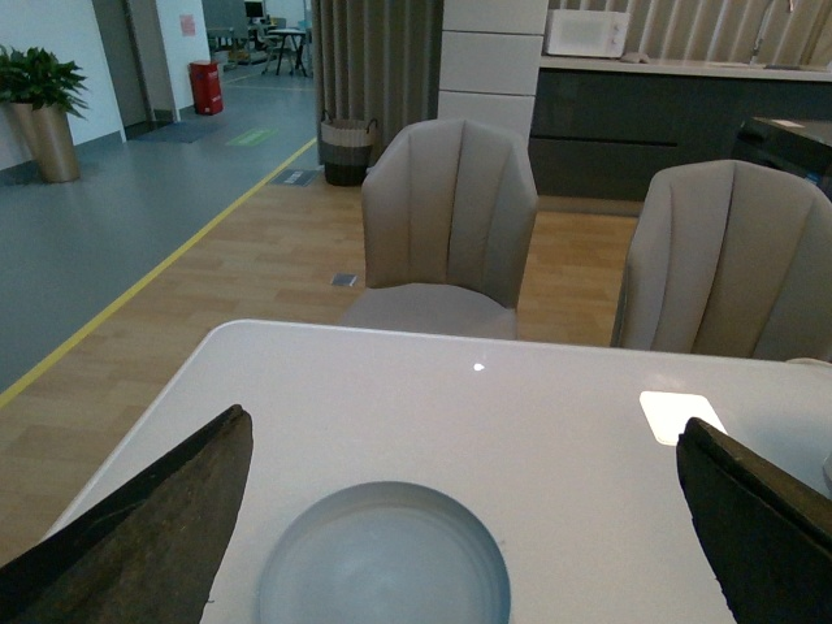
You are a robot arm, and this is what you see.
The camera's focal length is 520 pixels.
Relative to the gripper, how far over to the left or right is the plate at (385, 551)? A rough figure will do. left by 35 millimeters
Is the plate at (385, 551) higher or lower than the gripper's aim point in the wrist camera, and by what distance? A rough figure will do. down by 338 millimeters
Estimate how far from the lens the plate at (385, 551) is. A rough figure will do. 458 millimeters
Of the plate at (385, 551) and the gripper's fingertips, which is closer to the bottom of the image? the plate at (385, 551)
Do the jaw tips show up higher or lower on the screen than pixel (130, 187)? lower
